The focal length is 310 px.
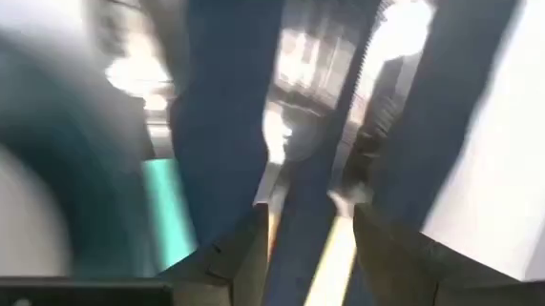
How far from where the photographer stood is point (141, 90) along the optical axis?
0.143 m

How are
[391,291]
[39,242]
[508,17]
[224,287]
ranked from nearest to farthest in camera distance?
1. [224,287]
2. [391,291]
3. [508,17]
4. [39,242]

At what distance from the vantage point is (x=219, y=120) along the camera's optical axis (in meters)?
0.138

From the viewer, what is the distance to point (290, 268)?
0.144 m

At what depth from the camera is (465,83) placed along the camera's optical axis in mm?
115

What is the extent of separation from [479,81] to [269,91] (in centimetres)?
8.1

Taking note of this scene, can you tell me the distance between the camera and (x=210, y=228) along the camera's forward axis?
15.2 cm

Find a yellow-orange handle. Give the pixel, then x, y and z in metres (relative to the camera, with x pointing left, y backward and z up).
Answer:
[327,275], at (-0.026, -0.141, -0.057)

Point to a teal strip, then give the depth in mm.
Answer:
[171, 212], 153 mm

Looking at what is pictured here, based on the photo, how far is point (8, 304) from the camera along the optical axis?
1.41 inches

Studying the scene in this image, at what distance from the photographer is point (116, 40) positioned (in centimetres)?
14.0

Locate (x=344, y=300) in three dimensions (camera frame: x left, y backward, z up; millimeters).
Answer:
(-34, -142, -70)

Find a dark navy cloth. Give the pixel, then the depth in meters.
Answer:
(225, 93), 0.133 meters

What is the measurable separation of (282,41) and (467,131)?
0.266 ft

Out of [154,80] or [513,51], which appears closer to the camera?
[513,51]

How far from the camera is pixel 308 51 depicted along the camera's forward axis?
0.121 meters

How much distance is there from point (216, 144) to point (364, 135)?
65mm

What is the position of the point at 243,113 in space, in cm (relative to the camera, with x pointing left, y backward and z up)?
(1.2, -13.4, 1.7)

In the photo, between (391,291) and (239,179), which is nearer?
(391,291)

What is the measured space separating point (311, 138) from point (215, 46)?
55 millimetres
